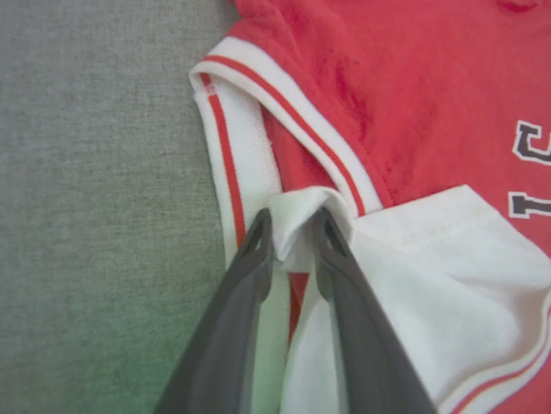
The spot at [73, 391]: more than 1.9 inches from the lens or not?
1) Yes
2) No
-> 1
Which object lies further away from the lens, the spot at [518, 167] or the spot at [96, 309]?
1) the spot at [518, 167]
2) the spot at [96, 309]
-> 1
Checking: how far is the spot at [96, 309] from the spot at [73, 391]?
1) 2.1 inches
2) 4.1 inches
3) 1.0 inches
-> 3
What's the camera depth reading for the spot at [43, 19]?
1) 3.9 inches
2) 2.3 inches
-> 1
Camera-to-spot at [44, 20] range?
1) 2.2 inches
2) 3.9 inches
3) 1.2 inches
-> 2
At what distance from the camera does the spot at [197, 207] appear?
1) 4.0 inches
2) 6.1 inches
-> 1
How far into the scene is the spot at [350, 134], counting from the camera?
1) 4.4 inches
2) 2.4 inches
-> 1
